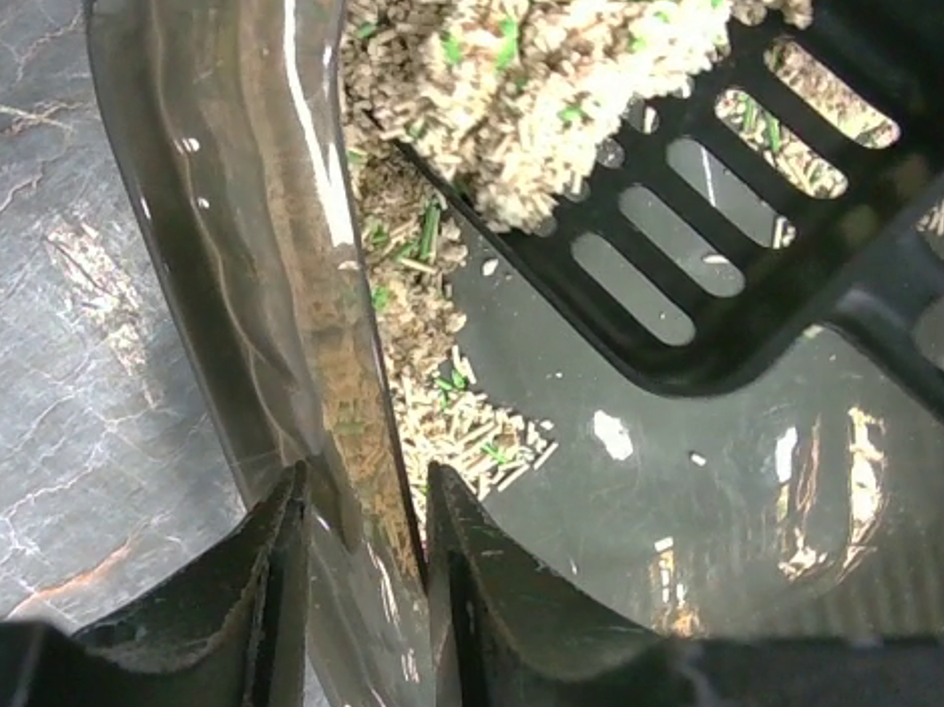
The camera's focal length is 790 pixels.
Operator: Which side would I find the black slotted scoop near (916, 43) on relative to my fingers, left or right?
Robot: Pretty sure it's right.
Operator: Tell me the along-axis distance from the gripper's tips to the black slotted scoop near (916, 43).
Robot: Roughly 3.2 inches ahead of the tips.
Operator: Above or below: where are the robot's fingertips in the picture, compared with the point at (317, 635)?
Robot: The robot's fingertips appear above the point at (317, 635) in the picture.
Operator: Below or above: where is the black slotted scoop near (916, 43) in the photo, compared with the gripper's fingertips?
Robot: In the photo, the black slotted scoop near (916, 43) is above the gripper's fingertips.
